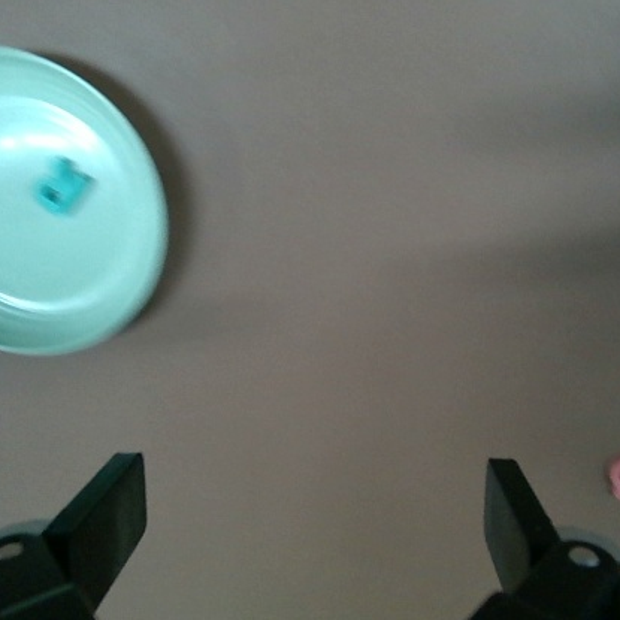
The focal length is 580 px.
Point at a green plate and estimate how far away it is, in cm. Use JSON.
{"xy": [17, 202], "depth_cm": 38.9}
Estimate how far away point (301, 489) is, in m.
0.454
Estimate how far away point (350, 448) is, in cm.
44.3
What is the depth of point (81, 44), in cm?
36.4
